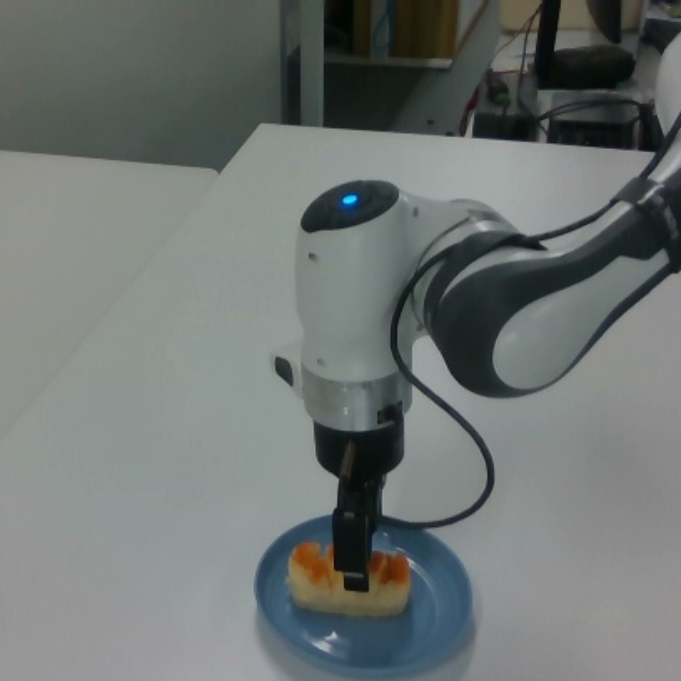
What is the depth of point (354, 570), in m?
0.83
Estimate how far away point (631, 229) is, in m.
0.66
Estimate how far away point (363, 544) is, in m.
0.82
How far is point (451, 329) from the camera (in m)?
0.69
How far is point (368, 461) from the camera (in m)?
0.81
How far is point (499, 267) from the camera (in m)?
0.68
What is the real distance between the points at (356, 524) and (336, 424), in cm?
8.5
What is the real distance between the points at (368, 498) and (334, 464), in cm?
4.3
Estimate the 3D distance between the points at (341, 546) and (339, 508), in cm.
4.3
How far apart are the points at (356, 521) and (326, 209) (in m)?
0.25
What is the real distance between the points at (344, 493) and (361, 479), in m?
0.02
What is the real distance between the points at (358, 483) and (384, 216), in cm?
23.1
